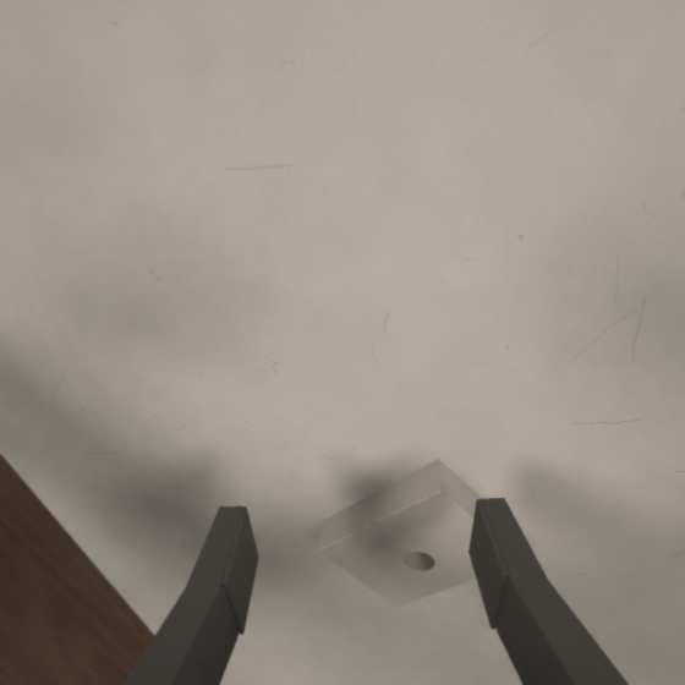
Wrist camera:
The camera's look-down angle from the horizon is 58 deg.
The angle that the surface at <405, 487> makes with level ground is 90 deg.
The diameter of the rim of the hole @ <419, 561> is 1.3 cm.
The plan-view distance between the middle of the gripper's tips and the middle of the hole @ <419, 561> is 5.4 cm.
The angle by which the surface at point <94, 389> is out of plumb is 90 deg.
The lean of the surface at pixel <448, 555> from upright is 90 deg.
